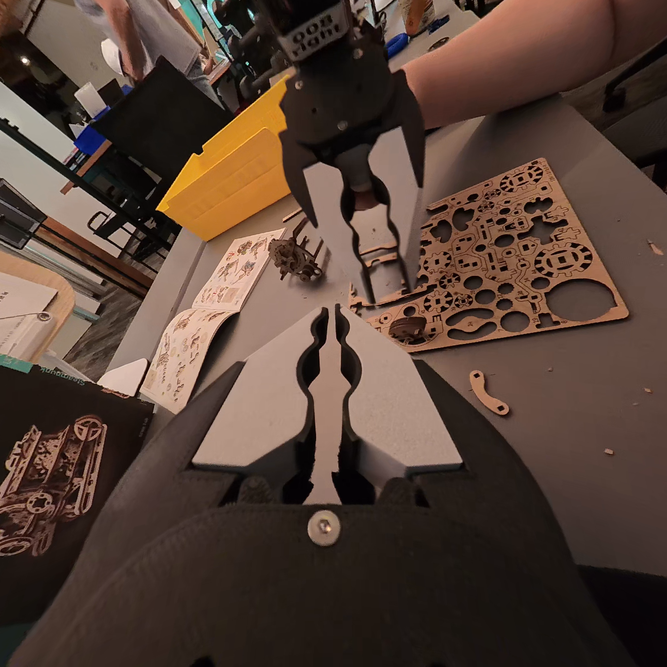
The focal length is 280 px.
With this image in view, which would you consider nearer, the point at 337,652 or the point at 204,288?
the point at 337,652

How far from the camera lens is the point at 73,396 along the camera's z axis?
0.298 m

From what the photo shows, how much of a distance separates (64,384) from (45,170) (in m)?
5.810

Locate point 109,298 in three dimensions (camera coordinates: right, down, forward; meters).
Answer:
(-3.038, -0.468, 3.791)

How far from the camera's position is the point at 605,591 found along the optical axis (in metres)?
0.111

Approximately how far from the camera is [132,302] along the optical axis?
3170 millimetres

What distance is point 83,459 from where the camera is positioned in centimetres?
29.2

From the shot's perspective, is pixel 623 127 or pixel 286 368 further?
pixel 623 127

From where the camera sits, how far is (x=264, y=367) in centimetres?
9.3

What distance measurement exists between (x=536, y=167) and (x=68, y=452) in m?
0.513

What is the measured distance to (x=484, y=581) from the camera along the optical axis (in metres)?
0.044

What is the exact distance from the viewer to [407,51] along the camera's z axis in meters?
0.615

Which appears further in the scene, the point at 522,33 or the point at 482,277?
the point at 522,33

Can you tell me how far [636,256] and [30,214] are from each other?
3079 millimetres

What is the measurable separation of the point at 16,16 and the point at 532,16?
888.8 centimetres

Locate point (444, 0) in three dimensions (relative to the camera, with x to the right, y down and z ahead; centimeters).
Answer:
(25.8, -77.4, 65.1)

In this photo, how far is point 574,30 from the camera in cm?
23.9

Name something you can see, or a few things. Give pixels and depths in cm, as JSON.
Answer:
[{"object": "black box", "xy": [54, 469], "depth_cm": 27.0}, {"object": "laser-cut plywood sheet", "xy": [451, 340], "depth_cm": 20.2}, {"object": "partly built dark model", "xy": [294, 258], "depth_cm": 31.2}, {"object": "open instruction booklet", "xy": [231, 274], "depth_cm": 45.2}, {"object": "yellow bin", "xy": [231, 180], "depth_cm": 47.2}, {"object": "loose curved wooden link", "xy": [484, 395], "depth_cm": 17.3}]
